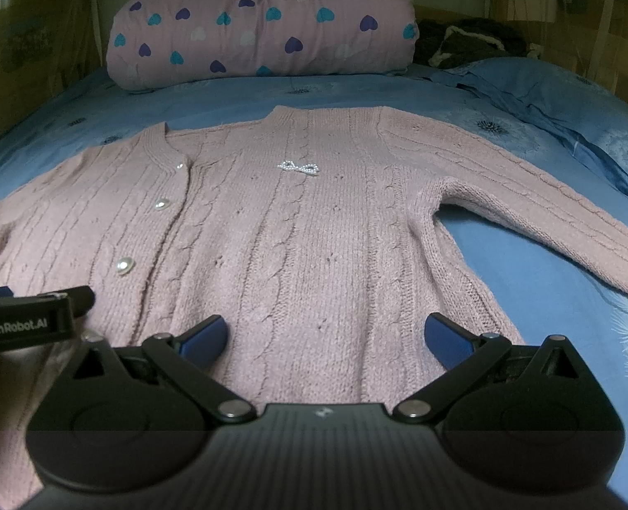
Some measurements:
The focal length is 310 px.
Question: Please determine how far apart the surface at <339, 183> and the surface at <474, 35> are.
A) 1112 millimeters
B) 2407 millimeters
Answer: A

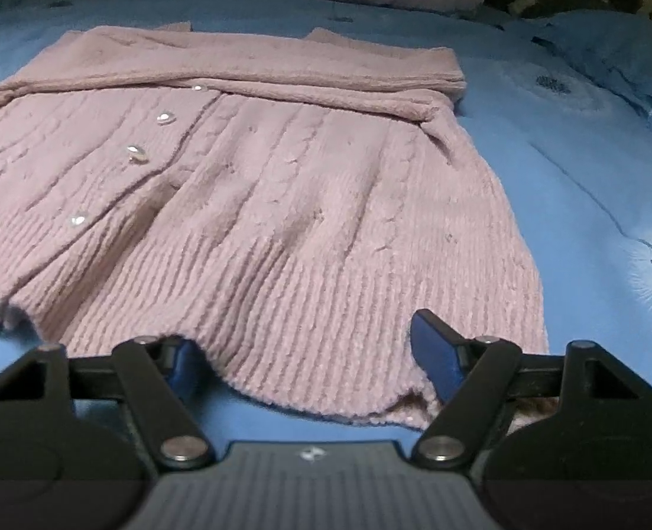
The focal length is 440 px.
Question: Please determine how far apart the surface at <223, 109> and the surface at <149, 418> are.
A) 279 millimeters
B) 459 millimeters
C) 756 millimeters
D) 170 millimeters
Answer: A

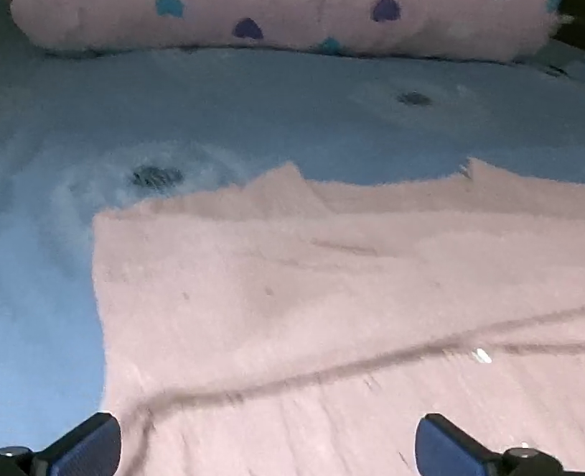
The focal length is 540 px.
Question: Please determine how far apart the surface at <201, 426> and the surface at <158, 88> are.
A) 519 millimeters
B) 355 millimeters
Answer: A

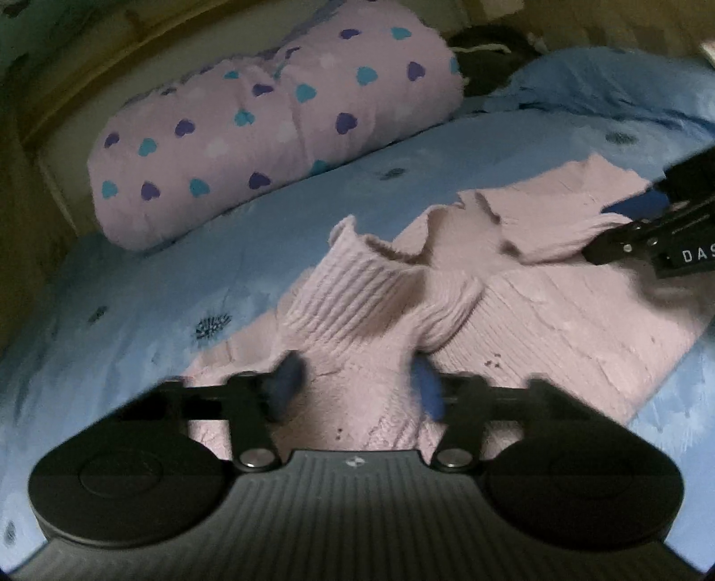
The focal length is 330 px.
Question: Please determine how far apart the surface at <296, 175> and the surface at <333, 439> are.
A) 867 millimeters
B) 572 millimeters
Answer: B

